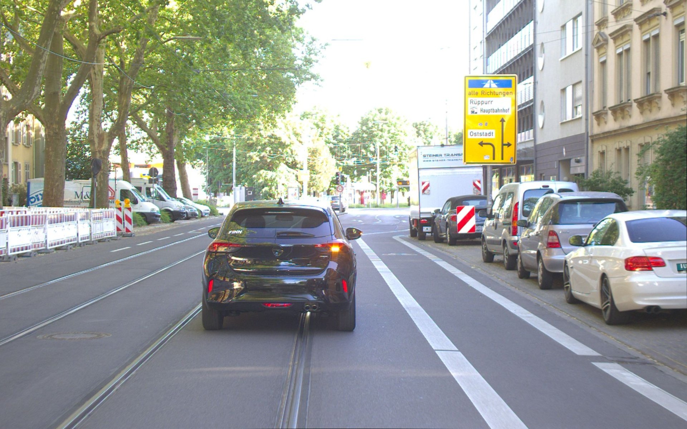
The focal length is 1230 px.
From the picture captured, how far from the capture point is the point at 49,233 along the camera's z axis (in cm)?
3247

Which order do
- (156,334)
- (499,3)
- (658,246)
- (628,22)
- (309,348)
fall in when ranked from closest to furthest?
1. (309,348)
2. (156,334)
3. (658,246)
4. (628,22)
5. (499,3)

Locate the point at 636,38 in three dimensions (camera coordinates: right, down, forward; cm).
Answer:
(1019, -588, 4226)

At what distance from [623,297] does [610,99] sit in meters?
32.9

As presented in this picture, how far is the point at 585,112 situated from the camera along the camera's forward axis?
5109 cm

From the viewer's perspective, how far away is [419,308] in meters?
16.5

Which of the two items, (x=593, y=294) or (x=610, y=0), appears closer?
(x=593, y=294)

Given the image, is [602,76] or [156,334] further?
[602,76]

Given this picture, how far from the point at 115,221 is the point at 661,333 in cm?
2983

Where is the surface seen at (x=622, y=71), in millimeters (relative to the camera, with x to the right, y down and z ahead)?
(10169, -5000, 44357)

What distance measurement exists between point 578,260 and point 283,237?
620 centimetres

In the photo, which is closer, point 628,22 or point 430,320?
point 430,320

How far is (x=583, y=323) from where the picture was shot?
15498 mm

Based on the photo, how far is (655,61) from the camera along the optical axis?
3987cm

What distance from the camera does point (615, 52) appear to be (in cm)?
4536

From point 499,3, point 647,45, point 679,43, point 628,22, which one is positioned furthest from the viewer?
point 499,3

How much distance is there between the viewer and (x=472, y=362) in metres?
11.4

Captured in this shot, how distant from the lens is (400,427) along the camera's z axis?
8.02m

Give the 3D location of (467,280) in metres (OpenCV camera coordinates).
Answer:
(2.25, 1.26, 21.97)

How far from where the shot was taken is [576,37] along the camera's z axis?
2103 inches

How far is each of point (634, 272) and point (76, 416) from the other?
801 cm

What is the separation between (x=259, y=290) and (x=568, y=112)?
1732 inches

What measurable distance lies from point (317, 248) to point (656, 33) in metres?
29.7
